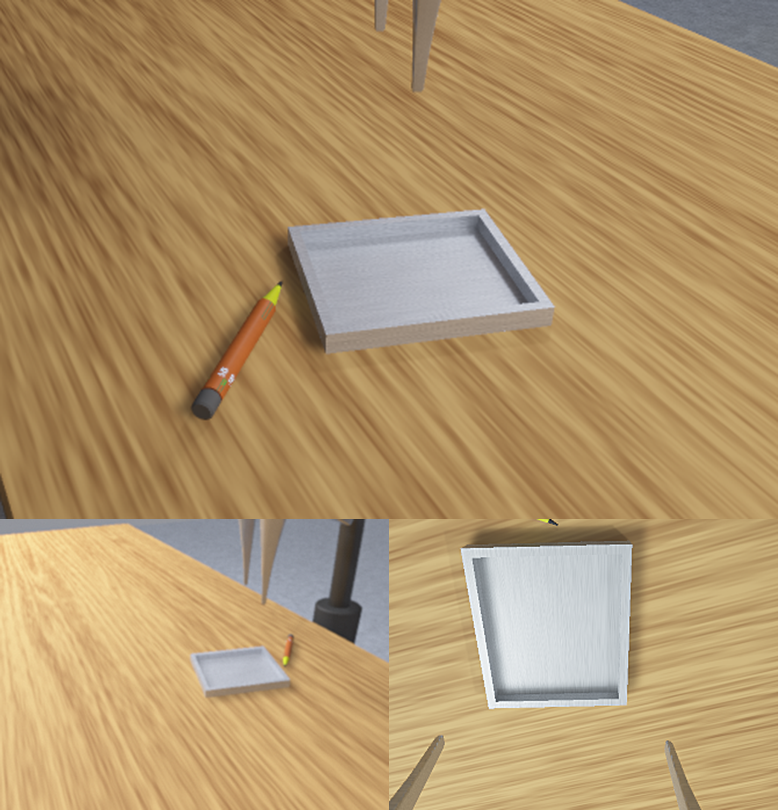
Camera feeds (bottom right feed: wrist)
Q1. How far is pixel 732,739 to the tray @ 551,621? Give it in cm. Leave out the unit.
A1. 18.8

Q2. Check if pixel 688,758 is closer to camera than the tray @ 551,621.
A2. No.

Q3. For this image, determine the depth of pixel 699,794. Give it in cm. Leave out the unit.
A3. 33.0

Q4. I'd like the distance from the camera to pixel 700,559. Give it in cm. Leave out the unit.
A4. 21.3

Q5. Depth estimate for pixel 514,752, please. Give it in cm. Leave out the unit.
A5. 30.2

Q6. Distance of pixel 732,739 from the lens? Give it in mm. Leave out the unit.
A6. 295

